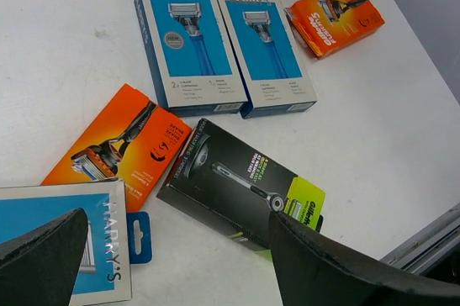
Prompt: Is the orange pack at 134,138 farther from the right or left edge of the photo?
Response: Right.

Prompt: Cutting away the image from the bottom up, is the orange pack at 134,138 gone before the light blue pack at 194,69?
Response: Yes.

